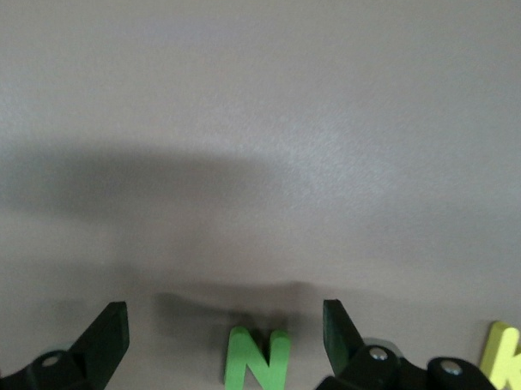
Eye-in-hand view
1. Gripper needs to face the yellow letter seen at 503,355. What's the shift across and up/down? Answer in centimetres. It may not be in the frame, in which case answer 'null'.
Jog 14.1 centimetres right and 2.7 centimetres down.
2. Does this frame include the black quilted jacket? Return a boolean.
False
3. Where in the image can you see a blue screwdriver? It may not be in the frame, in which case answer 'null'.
null
